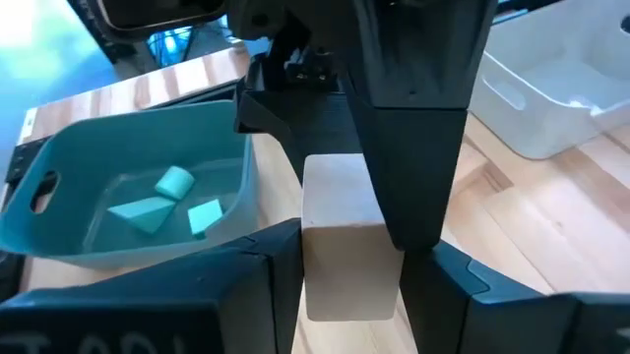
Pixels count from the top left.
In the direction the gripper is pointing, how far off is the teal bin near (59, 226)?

Around 18.4 cm.

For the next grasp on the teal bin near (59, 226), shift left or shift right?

Left.

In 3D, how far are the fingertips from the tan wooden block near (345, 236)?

Around 2.0 cm.

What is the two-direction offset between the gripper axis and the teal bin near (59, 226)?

Left by 27.0 cm, down by 9.6 cm.

